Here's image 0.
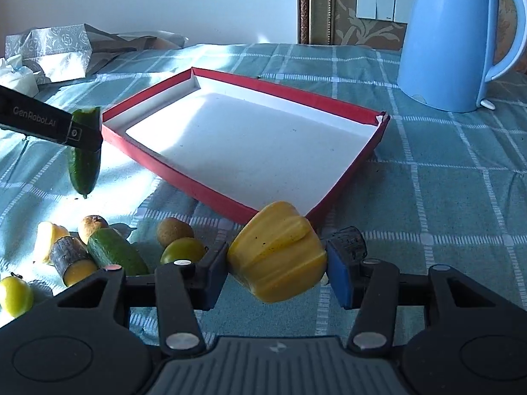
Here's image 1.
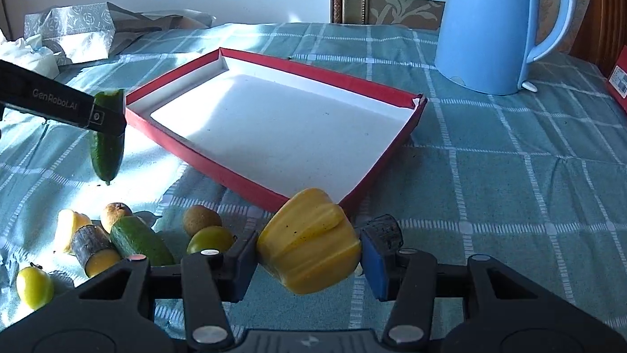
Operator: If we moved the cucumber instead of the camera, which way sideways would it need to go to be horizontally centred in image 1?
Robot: right
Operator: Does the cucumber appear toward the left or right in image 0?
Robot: left
